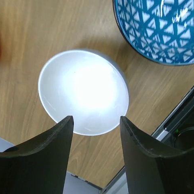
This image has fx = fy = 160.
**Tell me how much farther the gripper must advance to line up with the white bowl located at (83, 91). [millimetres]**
93 mm

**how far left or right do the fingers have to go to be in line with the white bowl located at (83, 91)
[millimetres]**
24 mm left

